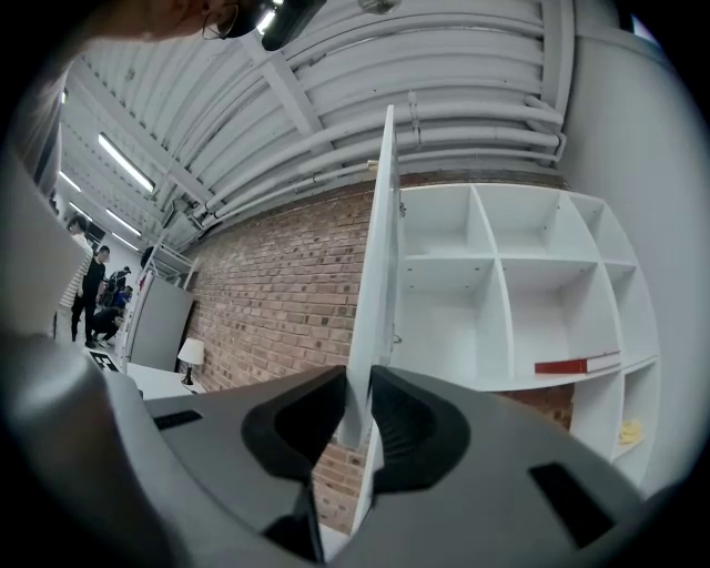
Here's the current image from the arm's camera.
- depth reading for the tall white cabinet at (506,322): 0.296 metres
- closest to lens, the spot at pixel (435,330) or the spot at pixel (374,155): the spot at pixel (435,330)
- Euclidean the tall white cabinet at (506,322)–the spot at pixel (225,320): 1.613 metres
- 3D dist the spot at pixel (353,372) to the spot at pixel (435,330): 0.548 metres
